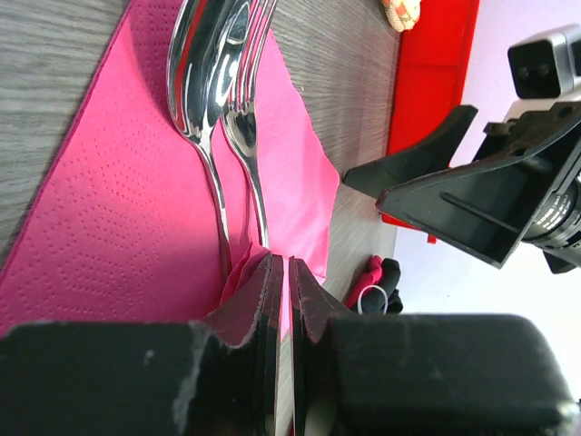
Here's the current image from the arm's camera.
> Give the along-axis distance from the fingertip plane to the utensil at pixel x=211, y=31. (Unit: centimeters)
2.1 cm.
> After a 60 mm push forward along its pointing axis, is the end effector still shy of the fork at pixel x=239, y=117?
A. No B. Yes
A
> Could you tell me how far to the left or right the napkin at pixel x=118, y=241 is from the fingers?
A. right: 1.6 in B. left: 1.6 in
B
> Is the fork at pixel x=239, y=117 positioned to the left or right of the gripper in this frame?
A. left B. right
A
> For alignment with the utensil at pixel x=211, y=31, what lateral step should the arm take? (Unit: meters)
Left: 0.019 m.
